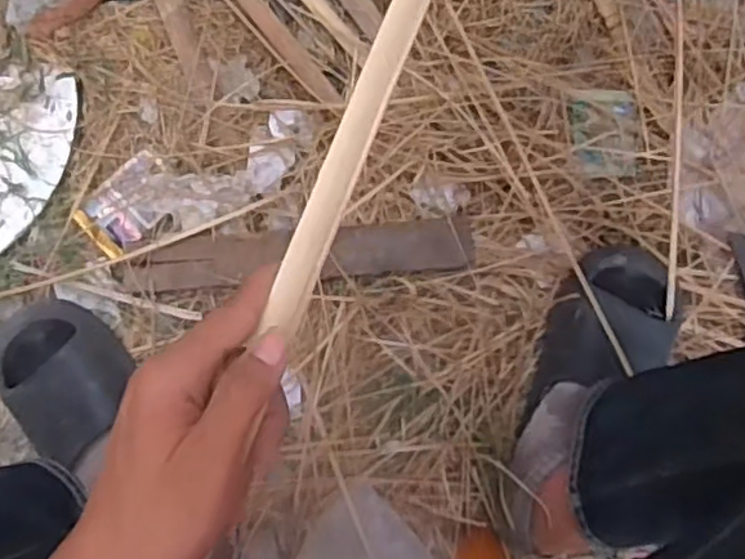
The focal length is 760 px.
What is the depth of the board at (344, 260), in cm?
78.3
